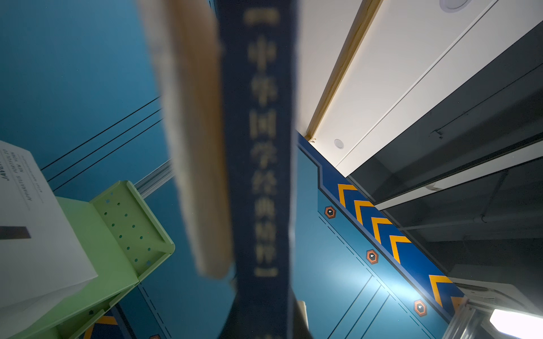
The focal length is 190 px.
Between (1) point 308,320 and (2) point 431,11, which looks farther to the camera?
(2) point 431,11

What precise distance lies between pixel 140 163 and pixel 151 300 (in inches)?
16.30

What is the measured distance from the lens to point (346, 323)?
0.591m

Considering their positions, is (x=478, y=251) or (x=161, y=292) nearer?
(x=161, y=292)

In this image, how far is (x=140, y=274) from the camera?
39.8 cm

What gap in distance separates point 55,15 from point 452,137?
114.36 inches

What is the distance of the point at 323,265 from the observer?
2.127ft

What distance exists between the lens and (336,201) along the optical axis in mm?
728

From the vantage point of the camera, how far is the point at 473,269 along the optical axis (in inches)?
82.39

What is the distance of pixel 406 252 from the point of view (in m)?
0.670

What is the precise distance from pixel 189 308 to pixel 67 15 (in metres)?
0.716

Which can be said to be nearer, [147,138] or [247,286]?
[247,286]

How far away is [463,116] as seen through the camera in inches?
72.92

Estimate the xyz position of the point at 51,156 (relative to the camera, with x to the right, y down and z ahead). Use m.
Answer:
(-0.499, -0.022, 0.441)

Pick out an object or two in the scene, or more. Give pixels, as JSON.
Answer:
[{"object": "raised navy yellow-labelled book", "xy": [258, 147]}]

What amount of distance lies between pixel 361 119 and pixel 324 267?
5.168 feet

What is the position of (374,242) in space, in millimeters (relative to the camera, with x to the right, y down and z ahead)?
(389, 255, 679)

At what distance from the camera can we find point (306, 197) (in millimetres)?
730
